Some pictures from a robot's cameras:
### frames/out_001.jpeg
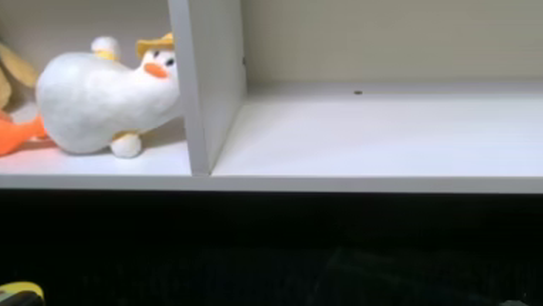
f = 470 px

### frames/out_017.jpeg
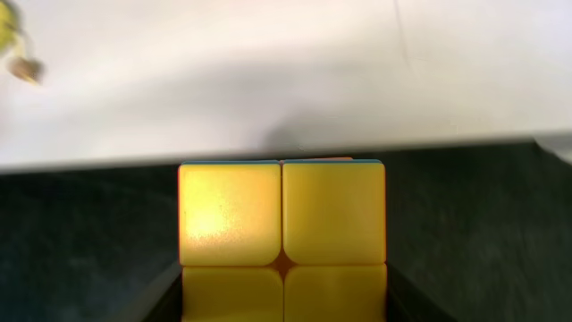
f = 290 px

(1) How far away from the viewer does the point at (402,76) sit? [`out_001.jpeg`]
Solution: 17.8 inches from the camera.
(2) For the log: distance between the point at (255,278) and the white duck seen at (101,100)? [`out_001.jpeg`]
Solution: It comes to 6.8 inches.
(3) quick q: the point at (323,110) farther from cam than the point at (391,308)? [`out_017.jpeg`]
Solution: yep
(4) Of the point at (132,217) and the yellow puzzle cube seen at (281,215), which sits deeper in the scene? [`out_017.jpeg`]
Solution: The point at (132,217) is deeper.
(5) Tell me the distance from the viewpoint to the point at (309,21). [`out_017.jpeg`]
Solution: It's about 7.9 inches away.
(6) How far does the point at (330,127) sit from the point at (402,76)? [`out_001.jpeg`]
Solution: roughly 4.8 inches
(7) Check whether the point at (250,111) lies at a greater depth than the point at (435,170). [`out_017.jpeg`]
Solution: nope
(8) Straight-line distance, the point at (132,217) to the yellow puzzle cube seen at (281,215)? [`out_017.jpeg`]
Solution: My estimate is 8.6 inches.
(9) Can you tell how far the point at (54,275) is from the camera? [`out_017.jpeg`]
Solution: Somewhere near 9.1 inches.
